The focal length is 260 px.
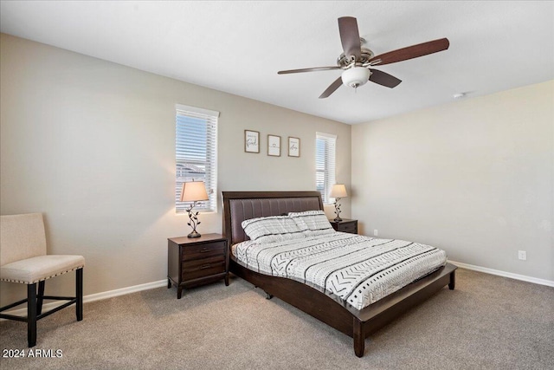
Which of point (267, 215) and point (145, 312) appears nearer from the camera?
point (145, 312)

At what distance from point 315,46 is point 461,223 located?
3678mm

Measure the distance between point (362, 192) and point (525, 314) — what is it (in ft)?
10.9

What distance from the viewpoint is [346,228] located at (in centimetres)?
496

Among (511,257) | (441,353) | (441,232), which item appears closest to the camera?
(441,353)

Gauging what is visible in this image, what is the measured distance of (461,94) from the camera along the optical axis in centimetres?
392

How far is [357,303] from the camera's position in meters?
2.01

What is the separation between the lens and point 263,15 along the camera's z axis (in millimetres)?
2184

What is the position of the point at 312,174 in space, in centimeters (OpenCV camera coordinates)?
(71, -20, 513)

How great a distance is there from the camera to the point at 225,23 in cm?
230

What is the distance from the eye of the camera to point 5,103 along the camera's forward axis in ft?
8.14

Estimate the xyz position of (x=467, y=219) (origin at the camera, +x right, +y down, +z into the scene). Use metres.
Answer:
(3.06, 0.56, 4.18)

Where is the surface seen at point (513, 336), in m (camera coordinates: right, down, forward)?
(2.02, 1.29, 2.22)

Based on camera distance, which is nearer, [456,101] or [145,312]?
[145,312]

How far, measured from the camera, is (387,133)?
5230 mm

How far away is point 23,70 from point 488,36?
4494 mm

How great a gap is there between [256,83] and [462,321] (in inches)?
140

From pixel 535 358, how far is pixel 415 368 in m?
0.97

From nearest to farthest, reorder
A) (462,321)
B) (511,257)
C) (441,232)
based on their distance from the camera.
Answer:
(462,321)
(511,257)
(441,232)

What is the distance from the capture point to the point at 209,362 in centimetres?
190

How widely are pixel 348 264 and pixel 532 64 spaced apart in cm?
317

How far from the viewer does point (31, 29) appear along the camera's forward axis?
2406mm

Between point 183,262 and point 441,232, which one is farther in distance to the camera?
point 441,232
